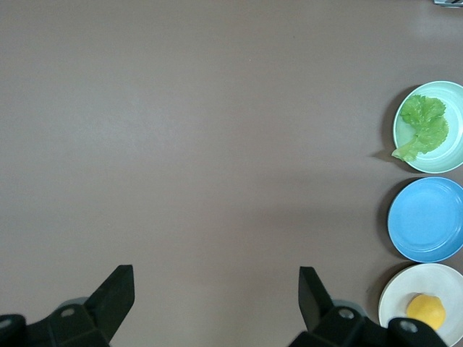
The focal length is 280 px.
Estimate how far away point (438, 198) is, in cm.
63.9
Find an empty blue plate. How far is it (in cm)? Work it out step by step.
Location: (426, 219)
Edges: (425, 178), (425, 262)
Size in the image = 262 - 178 = 84 px
Actual size ≈ 19.6 cm
Depth = focal length * actual size / size in the image = 280 * 19.6 / 84 = 65.3 cm
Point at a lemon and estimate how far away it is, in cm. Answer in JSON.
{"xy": [425, 310], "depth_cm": 62.8}
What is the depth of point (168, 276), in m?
0.634
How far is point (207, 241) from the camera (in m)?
0.630
